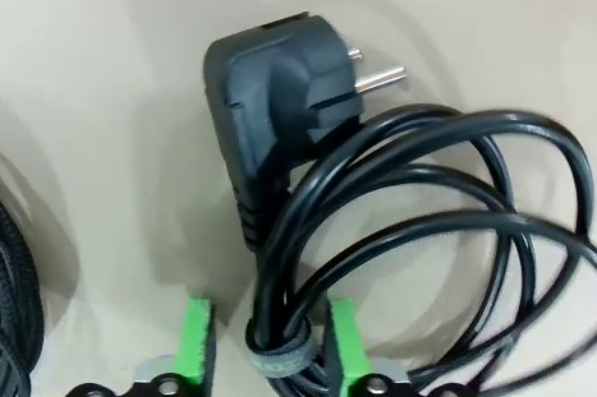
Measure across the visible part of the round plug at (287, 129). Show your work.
Physical span ≈ 3.6 cm
Edge pixels: (219, 148), (364, 108)
Span in the image = sqrt((364 - 219)^2 + (148 - 108)^2) = 150 px
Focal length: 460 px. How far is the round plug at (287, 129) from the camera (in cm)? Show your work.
Depth = focal length * physical span / span in the image = 460 * 3.6 / 150 = 11.0 cm
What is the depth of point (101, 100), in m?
0.127
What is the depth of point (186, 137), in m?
0.134
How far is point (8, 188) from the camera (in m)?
0.134
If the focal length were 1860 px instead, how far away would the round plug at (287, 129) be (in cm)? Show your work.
Depth = focal length * physical span / span in the image = 1860 * 3.6 / 150 = 44.6 cm
